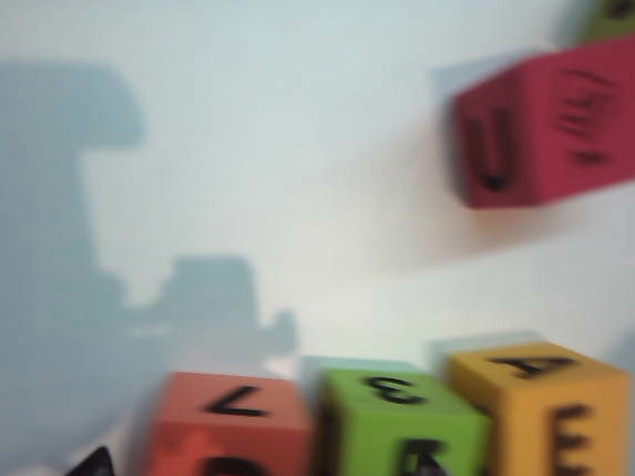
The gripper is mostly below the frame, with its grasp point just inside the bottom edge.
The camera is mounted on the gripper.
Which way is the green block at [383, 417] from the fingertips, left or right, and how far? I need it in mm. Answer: About 34 millimetres right, I think.
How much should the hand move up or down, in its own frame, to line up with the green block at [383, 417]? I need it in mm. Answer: Move 50 millimetres down.
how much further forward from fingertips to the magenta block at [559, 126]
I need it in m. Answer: That'd be 0.107 metres.
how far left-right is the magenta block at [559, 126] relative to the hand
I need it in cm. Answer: I'd say 9.1 centimetres right.
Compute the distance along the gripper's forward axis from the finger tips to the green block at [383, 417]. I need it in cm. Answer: Something like 6.1 centimetres.
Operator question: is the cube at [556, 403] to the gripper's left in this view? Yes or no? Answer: No.
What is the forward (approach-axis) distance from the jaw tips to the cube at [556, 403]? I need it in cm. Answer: 7.3 centimetres.
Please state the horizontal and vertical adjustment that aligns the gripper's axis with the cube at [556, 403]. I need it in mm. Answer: The gripper should go 98 millimetres right and 53 millimetres down.
